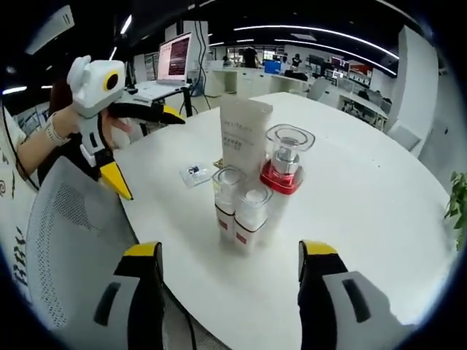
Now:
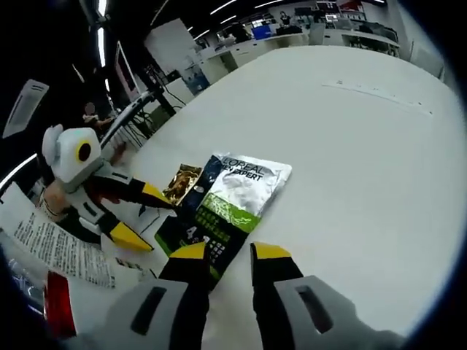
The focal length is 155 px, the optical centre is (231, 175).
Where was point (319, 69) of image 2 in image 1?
[316, 125]
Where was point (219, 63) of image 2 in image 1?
[221, 78]
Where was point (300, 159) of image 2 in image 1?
[304, 168]
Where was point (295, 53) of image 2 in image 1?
[301, 104]
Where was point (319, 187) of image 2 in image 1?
[312, 180]
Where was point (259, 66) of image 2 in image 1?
[273, 104]
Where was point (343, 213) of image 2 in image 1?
[322, 191]
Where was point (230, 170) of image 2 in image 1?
hidden
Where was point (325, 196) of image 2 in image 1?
[315, 183]
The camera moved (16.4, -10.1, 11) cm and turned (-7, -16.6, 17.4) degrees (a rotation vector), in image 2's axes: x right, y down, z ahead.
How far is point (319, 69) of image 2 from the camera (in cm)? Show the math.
Match in image 1: (316, 125)
Lens distortion: too large to triangulate
Depth by eye ≈ 28.7 cm
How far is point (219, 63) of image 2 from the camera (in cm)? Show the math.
Match in image 1: (221, 78)
Lens distortion: too large to triangulate
Depth by eye ≈ 274.1 cm
